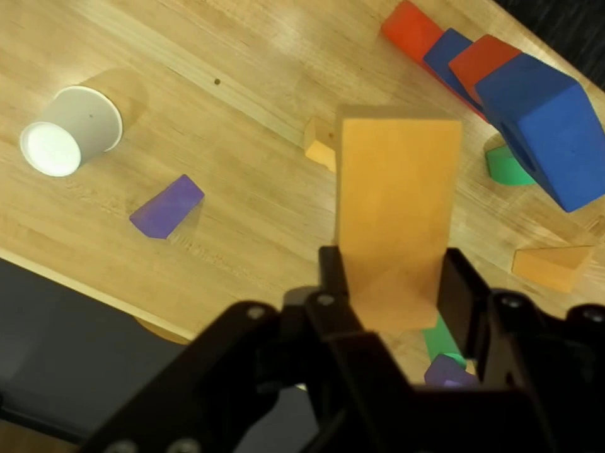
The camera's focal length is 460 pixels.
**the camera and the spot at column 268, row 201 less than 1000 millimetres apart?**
yes

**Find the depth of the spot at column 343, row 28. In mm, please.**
474

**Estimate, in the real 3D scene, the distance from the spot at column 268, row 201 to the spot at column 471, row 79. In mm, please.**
321

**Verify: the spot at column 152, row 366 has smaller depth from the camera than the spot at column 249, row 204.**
no

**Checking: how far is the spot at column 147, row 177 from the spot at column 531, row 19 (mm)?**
1278

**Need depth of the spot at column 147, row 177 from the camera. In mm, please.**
577

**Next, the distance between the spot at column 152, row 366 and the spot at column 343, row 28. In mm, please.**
2004

